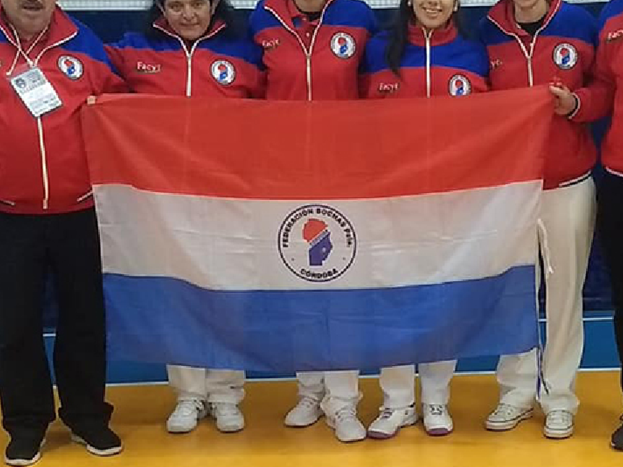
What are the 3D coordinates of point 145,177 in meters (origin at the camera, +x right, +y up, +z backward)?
(-0.56, 0.19, -3.72)

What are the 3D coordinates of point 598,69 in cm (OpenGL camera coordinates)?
(93, 53, -355)

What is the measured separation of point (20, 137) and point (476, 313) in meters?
1.60

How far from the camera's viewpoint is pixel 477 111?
11.8 ft

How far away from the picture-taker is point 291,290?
3759 millimetres

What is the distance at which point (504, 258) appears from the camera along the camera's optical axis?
3719mm

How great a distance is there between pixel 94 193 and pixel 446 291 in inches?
48.2

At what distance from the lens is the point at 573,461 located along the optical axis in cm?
362

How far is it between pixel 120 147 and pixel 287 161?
549 millimetres

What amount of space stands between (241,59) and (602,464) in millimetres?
1804

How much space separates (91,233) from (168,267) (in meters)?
0.28

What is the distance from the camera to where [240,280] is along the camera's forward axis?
377 cm

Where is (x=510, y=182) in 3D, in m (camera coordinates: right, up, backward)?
(0.66, 0.17, -3.64)

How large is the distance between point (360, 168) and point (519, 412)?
3.46 feet

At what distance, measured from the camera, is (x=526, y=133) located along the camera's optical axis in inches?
141

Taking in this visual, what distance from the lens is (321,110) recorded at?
12.0 ft

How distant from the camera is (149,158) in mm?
3705

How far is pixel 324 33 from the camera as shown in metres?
3.67
